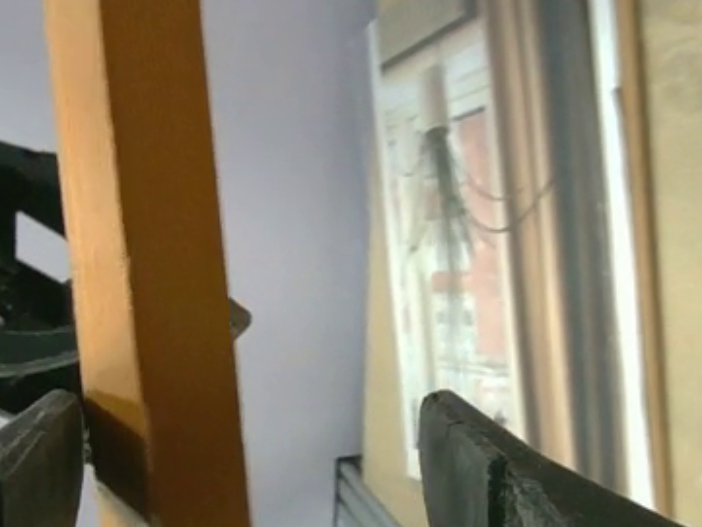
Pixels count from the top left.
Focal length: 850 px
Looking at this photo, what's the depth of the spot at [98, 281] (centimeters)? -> about 13.0 centimeters
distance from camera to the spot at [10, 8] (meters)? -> about 0.658 meters
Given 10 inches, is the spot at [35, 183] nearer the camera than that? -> no
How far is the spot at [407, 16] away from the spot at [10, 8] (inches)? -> about 12.4 inches
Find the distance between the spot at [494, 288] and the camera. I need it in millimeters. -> about 598 millimeters
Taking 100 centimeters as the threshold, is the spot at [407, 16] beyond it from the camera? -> no
